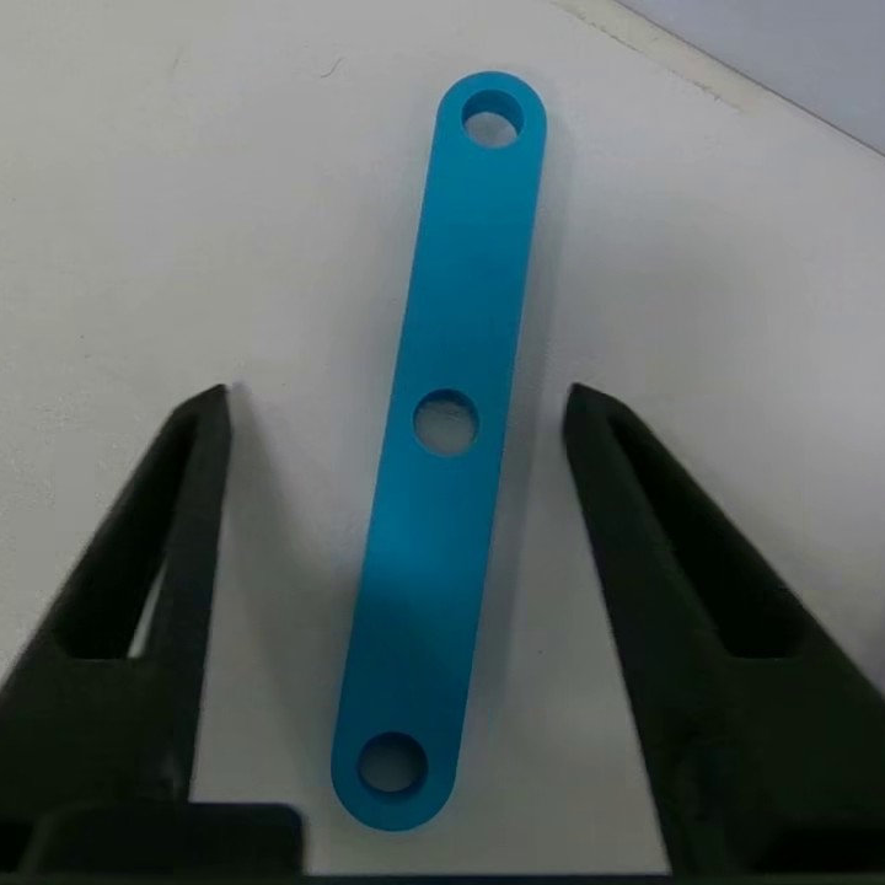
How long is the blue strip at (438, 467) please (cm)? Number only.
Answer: 11.8
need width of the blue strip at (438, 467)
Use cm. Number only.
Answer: 1.8
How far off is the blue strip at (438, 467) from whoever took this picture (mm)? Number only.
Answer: 121
